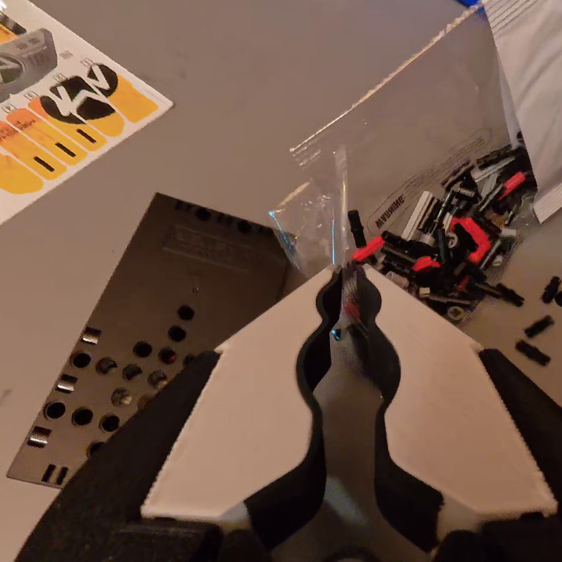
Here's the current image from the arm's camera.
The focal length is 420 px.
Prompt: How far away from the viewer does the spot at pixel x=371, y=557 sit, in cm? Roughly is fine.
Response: 13 cm

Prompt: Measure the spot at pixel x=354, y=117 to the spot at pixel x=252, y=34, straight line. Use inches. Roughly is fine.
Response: 6 in

